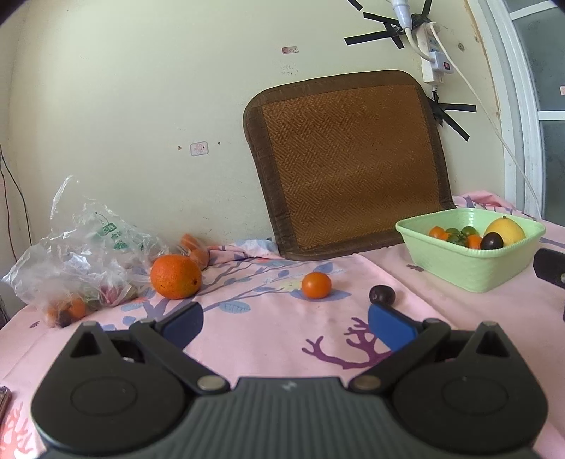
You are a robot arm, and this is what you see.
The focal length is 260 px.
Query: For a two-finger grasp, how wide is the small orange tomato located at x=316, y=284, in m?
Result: About 0.033 m
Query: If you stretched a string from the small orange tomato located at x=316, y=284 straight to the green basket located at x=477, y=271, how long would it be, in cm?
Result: About 17.1 cm
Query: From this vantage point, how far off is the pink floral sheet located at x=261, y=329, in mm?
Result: About 243 mm
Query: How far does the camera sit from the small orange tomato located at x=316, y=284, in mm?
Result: About 279 mm
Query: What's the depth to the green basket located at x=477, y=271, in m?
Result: About 0.209 m
